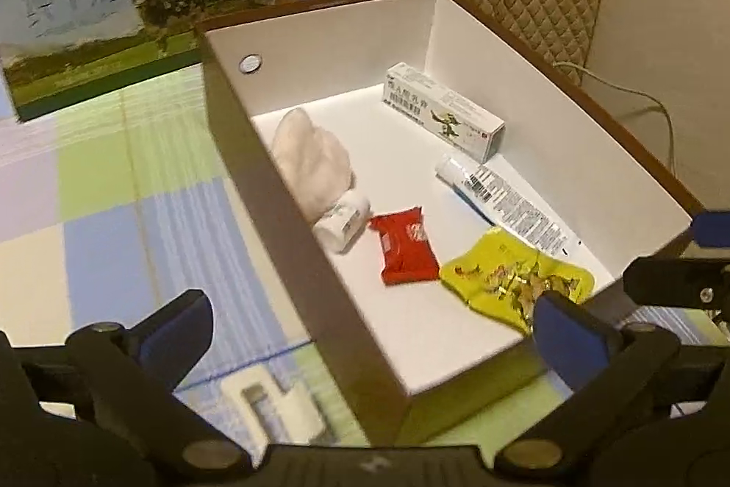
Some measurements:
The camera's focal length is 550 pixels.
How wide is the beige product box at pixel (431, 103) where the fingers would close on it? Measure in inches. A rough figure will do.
2 in

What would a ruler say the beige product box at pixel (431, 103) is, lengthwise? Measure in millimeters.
129 mm

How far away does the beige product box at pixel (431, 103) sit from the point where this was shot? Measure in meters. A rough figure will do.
0.51 m

